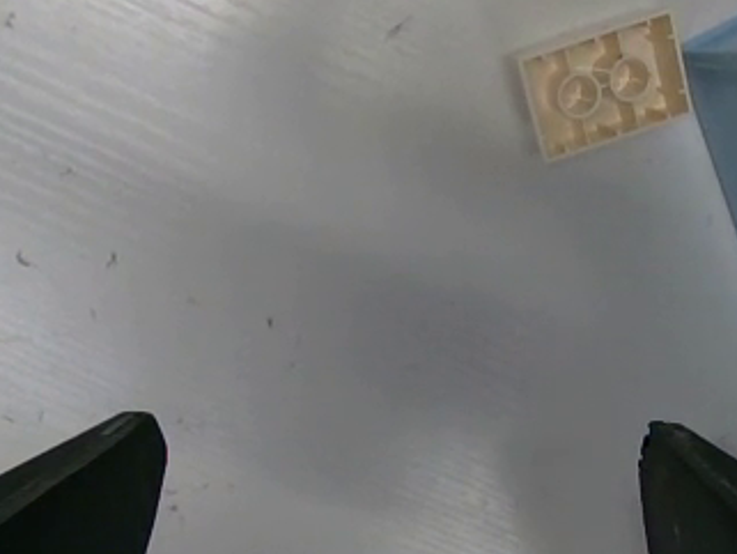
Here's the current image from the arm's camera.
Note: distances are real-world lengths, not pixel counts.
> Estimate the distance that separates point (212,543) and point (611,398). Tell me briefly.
From point (212,543) to point (611,398) it is 14.7 cm.
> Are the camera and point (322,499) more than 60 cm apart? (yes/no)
no
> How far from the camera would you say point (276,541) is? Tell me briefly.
The z-distance from the camera to point (276,541) is 31.0 cm.
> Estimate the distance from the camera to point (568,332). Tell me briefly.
Point (568,332) lies at roughly 30.0 cm from the camera.
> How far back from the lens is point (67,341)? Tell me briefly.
Point (67,341) has a depth from the camera of 28.6 cm.
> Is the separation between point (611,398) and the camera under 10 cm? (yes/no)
no
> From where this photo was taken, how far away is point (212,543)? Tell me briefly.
The picture puts point (212,543) at a depth of 30.8 cm.
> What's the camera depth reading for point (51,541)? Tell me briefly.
The picture puts point (51,541) at a depth of 10.9 cm.
